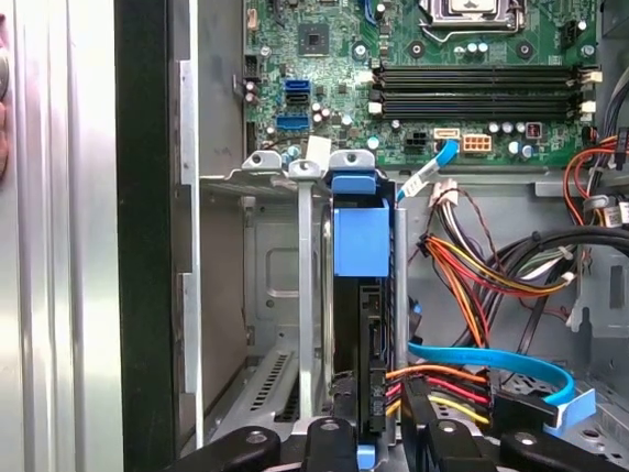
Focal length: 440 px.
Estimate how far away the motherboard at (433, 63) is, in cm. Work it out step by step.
Actual span ~ 24.5 cm
Edges: (245, 63), (594, 63)
Span in the image = 594 - 245 = 349 px
Distance from the camera = focal length * actual span / span in the image = 440 * 24.5 / 349 = 30.9 cm
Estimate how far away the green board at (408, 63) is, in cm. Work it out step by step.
Actual span ~ 23.5 cm
Edges: (260, 63), (593, 63)
Span in the image = 593 - 260 = 333 px
Distance from the camera = focal length * actual span / span in the image = 440 * 23.5 / 333 = 31.1 cm
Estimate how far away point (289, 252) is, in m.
0.33
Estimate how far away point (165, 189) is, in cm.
15.3
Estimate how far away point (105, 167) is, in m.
0.33
